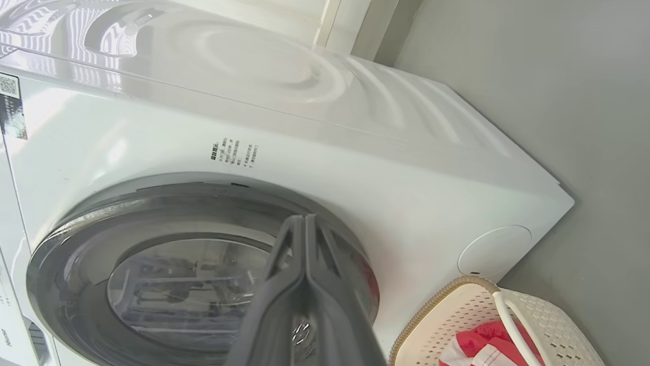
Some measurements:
the spot at pixel [55, 216] z distance from camera (centimetres): 38.1
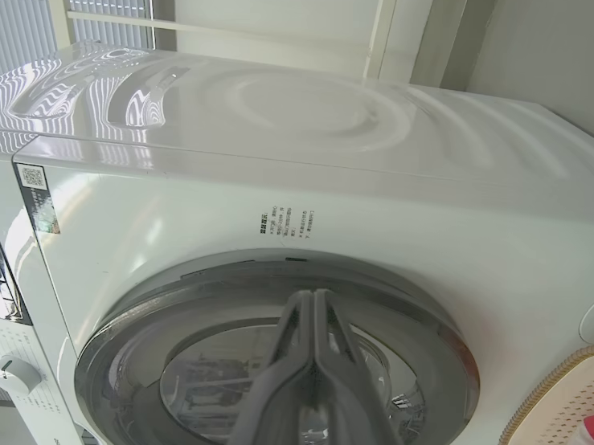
the spot at pixel [119, 308] z distance from camera (centimetres): 39.6
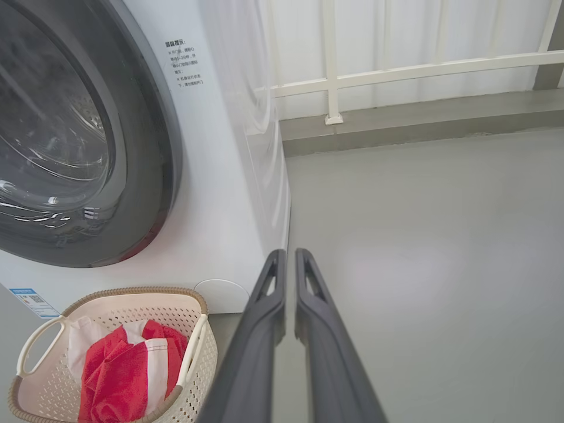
the spot at pixel [0, 68] z distance from camera (centimetres): 39.0
